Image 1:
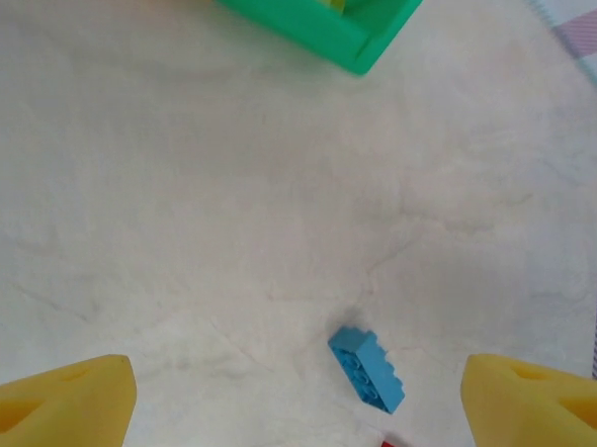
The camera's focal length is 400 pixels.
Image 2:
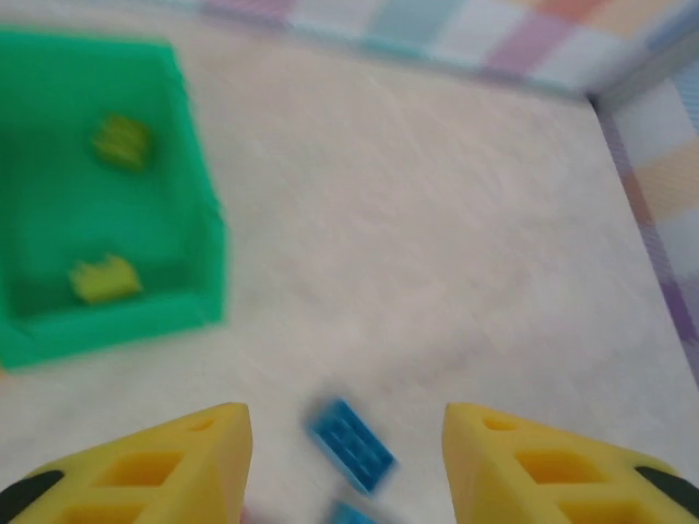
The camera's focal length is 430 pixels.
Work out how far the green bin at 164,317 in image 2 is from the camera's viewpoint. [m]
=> 0.258 m from the camera.
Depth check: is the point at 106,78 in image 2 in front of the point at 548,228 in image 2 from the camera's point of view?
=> Yes.
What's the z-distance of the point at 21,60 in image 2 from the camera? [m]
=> It's roughly 0.244 m from the lens.
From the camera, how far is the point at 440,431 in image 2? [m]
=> Estimated at 0.355 m.
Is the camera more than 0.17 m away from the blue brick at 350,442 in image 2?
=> Yes.
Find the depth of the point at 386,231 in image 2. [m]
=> The depth is 0.396 m.
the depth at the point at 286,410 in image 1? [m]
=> Depth: 0.276 m.
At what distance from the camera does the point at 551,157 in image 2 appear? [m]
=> Around 0.543 m.
